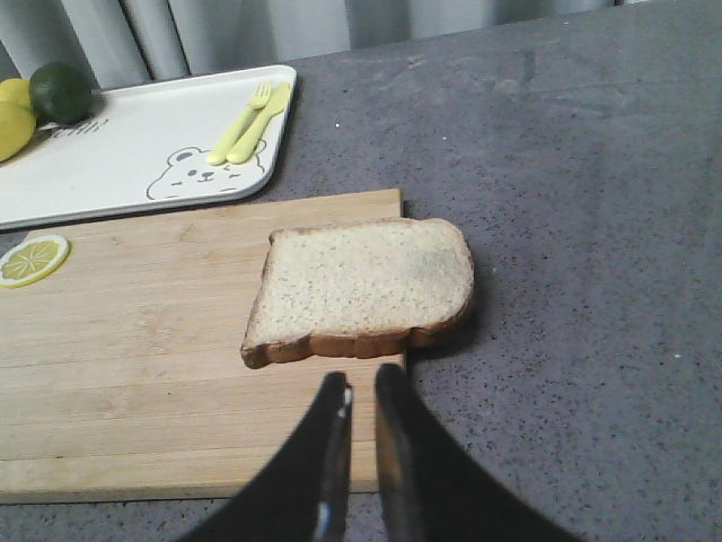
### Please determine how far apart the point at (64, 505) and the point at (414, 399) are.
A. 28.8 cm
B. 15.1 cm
A

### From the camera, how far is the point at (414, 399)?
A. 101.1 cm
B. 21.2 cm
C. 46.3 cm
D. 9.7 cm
D

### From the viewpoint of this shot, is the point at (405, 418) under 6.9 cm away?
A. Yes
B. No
B

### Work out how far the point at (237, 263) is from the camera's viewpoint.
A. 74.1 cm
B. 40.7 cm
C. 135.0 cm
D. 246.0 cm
B

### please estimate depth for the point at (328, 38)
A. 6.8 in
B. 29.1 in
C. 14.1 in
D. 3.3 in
B

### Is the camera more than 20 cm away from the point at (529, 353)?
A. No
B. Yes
B

